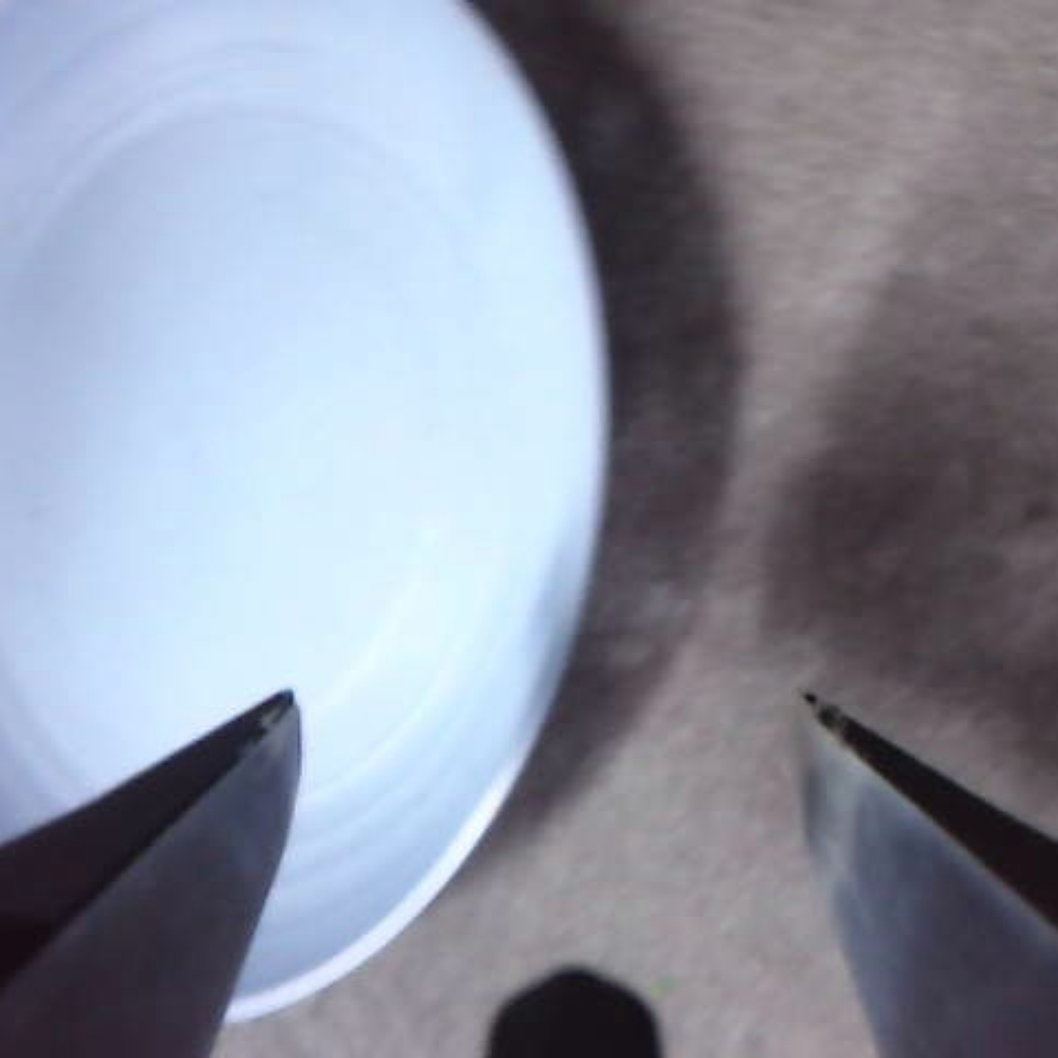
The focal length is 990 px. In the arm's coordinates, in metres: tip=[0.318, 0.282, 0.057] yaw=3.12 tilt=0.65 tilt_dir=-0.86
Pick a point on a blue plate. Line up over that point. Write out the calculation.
Blue plate: at (173, 441)
Spot straight below the gripper: (681, 733)
Offset right in the picture ≈ -0.108 m
Offset up in the picture ≈ 0.054 m
Picture right, in the arm's axes = (cos(yaw), sin(yaw)) = (cos(3.12), sin(3.12)) = (-1.000, 0.022)
Picture up, in the arm's axes = (-sin(yaw), cos(yaw)) = (-0.022, -1.000)
Move = offset right × picture right + offset up × picture up = -0.108 × (-1.000, 0.022) + 0.054 × (-0.022, -1.000) = (0.107, -0.056) m
Target = tip + move = (0.318, 0.282) + (0.107, -0.056) = (0.425, 0.226) m
Distance to move = √(0.107² + (-0.056)²) = 0.121 m
Lined up already (within 0.02 m)? 0.121 ≥ 0.02, so no
